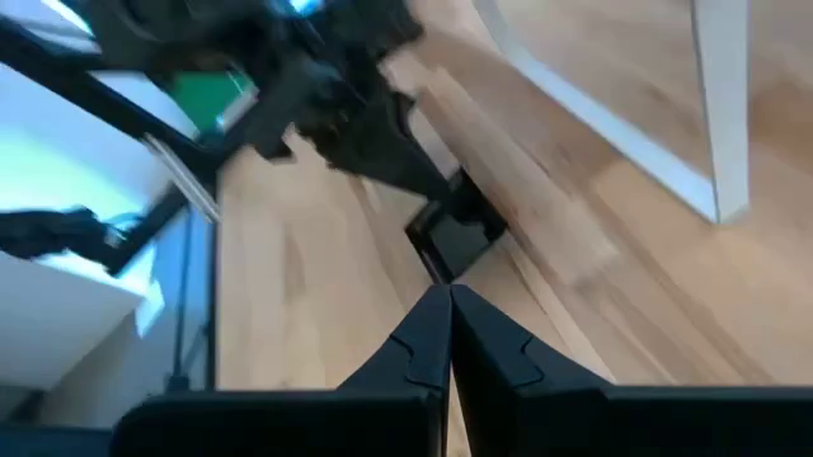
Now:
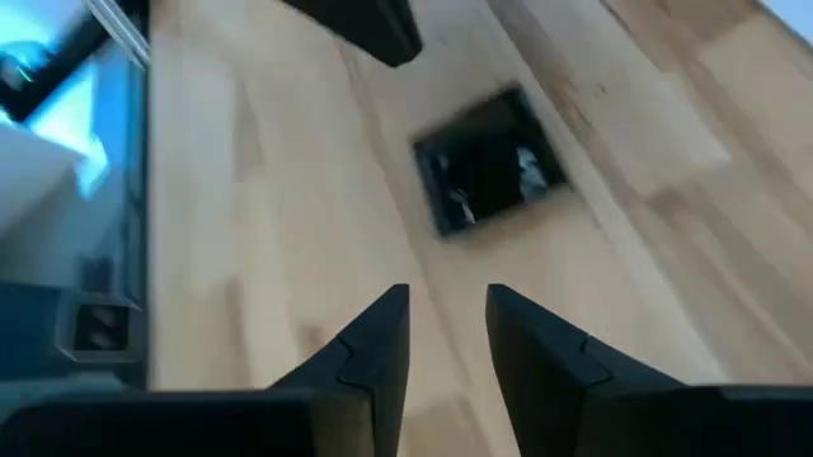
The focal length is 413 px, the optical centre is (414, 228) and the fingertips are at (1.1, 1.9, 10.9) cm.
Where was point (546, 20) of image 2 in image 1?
[496, 168]
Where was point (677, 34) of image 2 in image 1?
[576, 170]
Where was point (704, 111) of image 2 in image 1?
[599, 221]
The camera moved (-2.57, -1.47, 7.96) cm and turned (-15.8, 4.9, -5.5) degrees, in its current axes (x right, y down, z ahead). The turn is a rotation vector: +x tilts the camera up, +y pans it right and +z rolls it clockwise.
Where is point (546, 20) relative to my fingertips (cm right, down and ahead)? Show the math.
Same point in image 1: (496, 168)
Lens distortion: small
Corrected for the turn = (496, 168) rotated by (15.8, -4.9, 5.5) degrees = (476, 53)
Disparity in x = 476 - 546 = -70 px
Pixels from centre = 476 - 414 = 62 px
Depth = (focal length * move right - pixels from centre * move ahead) / disparity = (413 * (-2.57) - 62 * 7.96) / (-70) = (-1061.41 - 493.52) / (-70) = -1554.93 / (-70) = 22.2 cm
Right of the camera = (x - centre x) * depth / focal length = (546 - 414) * 22.2 / 413 = 7.1 cm
Down from the camera = (y - centre y) * depth / focal length = (20 - 228) * 22.2 / 413 = -11.2 cm
From the fingertips = (right, down, depth) - fingertips = (7.1, -11.2, 22.2) - (1.1, 1.9, 10.9) = (6.0, -13.1, 11.3) cm
Between the fingers? no
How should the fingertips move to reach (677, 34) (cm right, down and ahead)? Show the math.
Same point in image 1: (576, 170)
Lens distortion: small
Corrected for the turn = (576, 170) rotated by (15.8, -4.9, 5.5) degrees = (557, 65)
Disparity in x = 557 - 677 = -120 px
Pixels from centre = 557 - 414 = 143 px
Depth = (focal length * move right - pixels from centre * move ahead) / disparity = (413 * (-2.57) - 143 * 7.96) / (-120) = (-1061.41 - 1138.28) / (-120) = -2199.69 / (-120) = 18.3 cm
Right of the camera ≈ 11.8 cm
Down from the camera ≈ -8.7 cm
From the fingertips = (right, down, depth) - fingertips = (11.8, -8.7, 18.3) - (1.1, 1.9, 10.9) = (10.7, -10.6, 7.4) cm
Between the fingers? no
